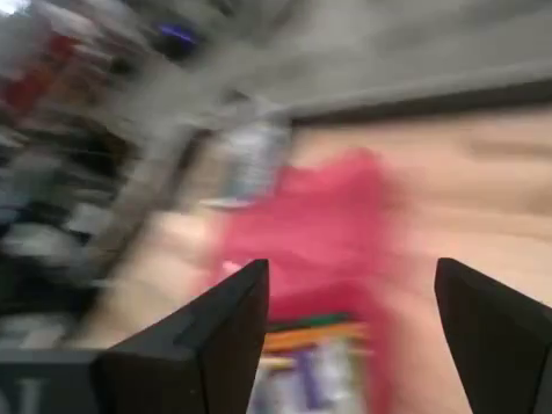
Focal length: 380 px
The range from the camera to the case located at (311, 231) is 38.4 cm.
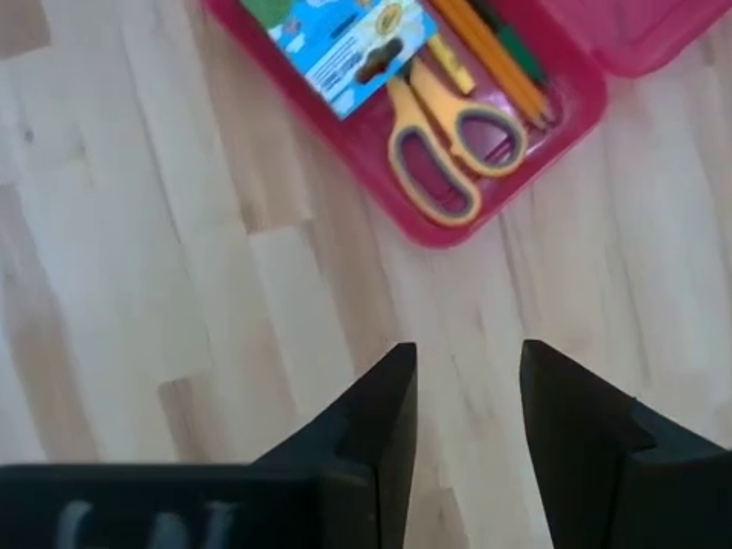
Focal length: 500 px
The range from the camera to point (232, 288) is 32.7 cm.
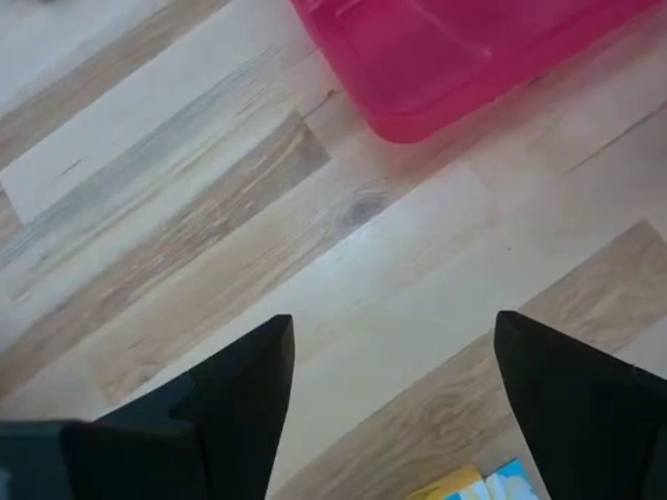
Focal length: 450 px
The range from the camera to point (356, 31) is 27.7 cm.
